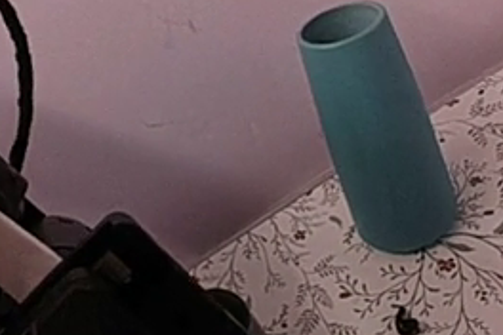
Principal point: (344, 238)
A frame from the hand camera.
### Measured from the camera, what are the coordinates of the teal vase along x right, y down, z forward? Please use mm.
(28, -84, 498)

